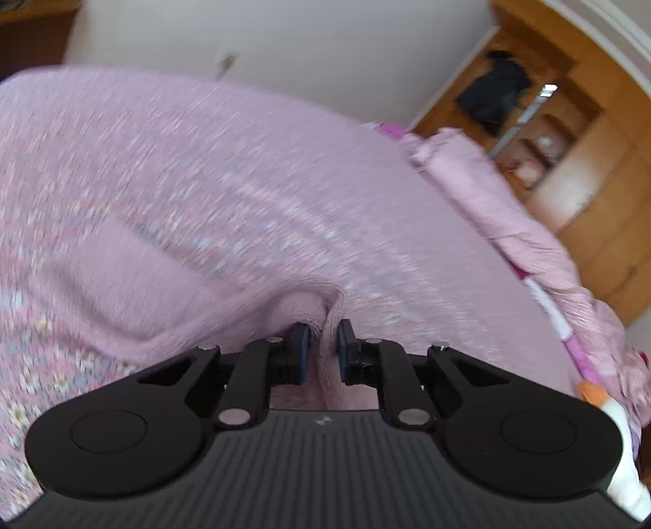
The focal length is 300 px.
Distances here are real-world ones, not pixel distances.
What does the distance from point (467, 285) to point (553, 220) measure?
7.982 feet

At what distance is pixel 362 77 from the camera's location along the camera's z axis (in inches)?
81.61

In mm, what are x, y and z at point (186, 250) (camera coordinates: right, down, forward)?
(-97, -3, 197)

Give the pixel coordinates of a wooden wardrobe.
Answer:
(585, 170)

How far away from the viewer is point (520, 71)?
223.3 cm

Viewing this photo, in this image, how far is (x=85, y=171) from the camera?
0.17 metres

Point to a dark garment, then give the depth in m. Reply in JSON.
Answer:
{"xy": [493, 97], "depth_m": 2.401}

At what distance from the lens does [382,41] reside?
1.83 m

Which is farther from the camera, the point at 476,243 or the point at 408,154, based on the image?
the point at 408,154

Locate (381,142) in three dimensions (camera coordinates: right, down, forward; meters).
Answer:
(0.163, -0.323, 0.826)

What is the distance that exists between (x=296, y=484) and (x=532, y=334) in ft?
2.46

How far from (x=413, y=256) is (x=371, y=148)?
385mm

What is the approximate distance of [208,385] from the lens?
0.253ft

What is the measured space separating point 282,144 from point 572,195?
273.1 cm

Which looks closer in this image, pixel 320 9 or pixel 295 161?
pixel 295 161

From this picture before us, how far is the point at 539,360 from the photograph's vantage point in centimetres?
50.7

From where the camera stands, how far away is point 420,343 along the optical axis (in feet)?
0.93

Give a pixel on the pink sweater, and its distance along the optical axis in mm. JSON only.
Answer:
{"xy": [171, 300], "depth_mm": 164}

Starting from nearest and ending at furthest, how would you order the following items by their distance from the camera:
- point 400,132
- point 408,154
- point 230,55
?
point 408,154 → point 400,132 → point 230,55

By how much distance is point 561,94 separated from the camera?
2072mm
